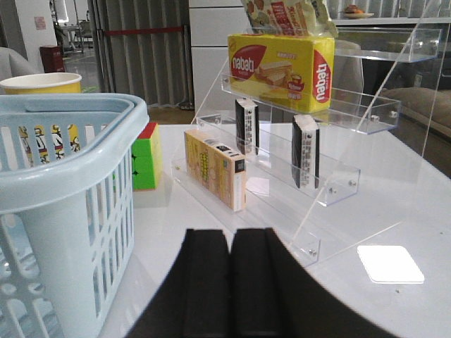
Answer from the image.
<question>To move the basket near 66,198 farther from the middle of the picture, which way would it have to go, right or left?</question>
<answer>left</answer>
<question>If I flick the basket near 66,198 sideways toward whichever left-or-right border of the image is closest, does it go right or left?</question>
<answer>left</answer>
